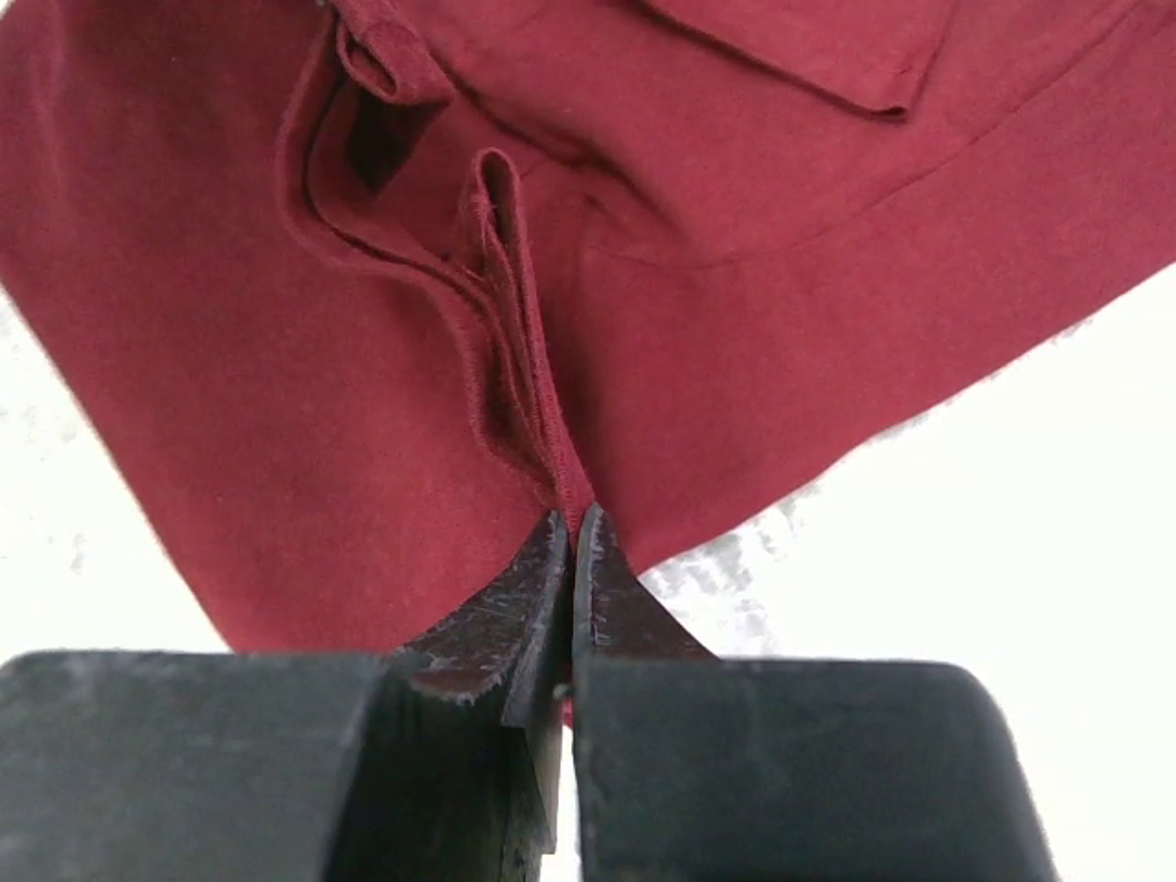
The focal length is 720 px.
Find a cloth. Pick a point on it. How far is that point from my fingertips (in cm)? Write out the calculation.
Where the fingertips would meet: at (576, 527), depth ≈ 14.9 cm
Cloth: at (557, 267), depth ≈ 23.3 cm
Forward = object depth - fingertip depth = 23.3 - 14.9 = 8.4 cm
Right of the fingertips ≈ -0.9 cm
Down from the fingertips ≈ -7.3 cm
Distance = √(forward² + right² + down²) = √(8.4² + (-0.9)² + (-7.3)²) = 11.2 cm
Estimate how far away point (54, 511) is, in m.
0.261
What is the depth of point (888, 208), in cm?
22.7
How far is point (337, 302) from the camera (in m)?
0.206
